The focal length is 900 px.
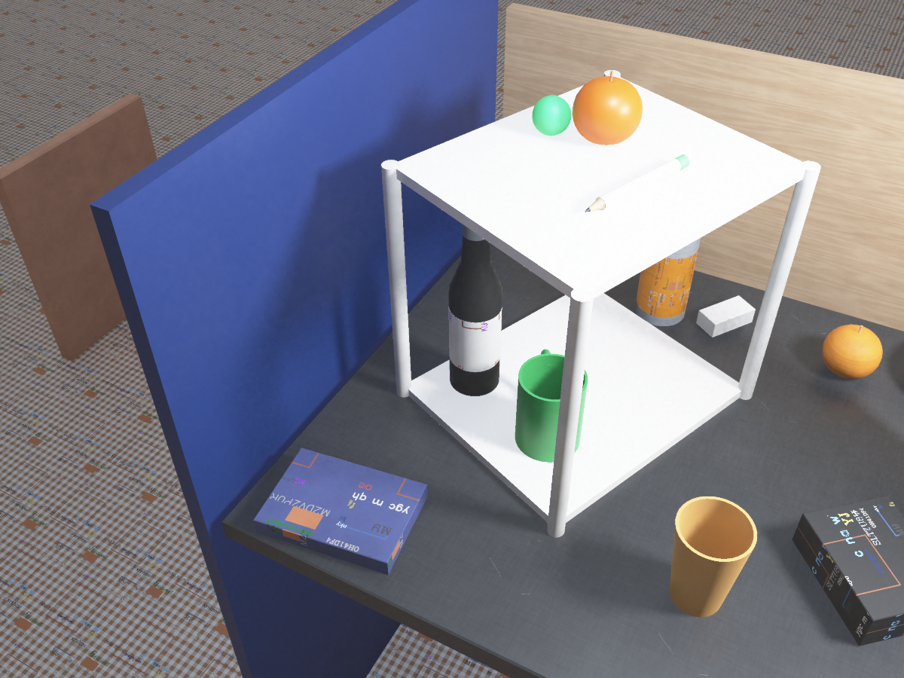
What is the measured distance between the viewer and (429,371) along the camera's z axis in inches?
43.47

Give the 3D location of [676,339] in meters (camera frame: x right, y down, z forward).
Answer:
(0.289, 0.000, 1.162)

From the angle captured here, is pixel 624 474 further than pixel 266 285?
Yes

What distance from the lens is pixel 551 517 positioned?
0.916m

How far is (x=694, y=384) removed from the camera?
1.083 meters

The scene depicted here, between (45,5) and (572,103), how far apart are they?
3591 mm

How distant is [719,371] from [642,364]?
0.306 feet

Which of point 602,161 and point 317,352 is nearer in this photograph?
point 602,161

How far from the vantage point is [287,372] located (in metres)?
1.004

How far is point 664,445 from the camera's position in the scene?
1011 mm

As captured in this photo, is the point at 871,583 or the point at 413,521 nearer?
the point at 871,583

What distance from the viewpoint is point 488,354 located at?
1.031 m

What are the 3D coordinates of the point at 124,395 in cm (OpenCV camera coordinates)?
(-75.3, 13.1, 207.8)

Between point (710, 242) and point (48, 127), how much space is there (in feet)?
8.293

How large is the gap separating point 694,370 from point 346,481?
1.459ft

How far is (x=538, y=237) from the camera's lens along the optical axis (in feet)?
2.597

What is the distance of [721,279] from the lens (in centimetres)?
125.4
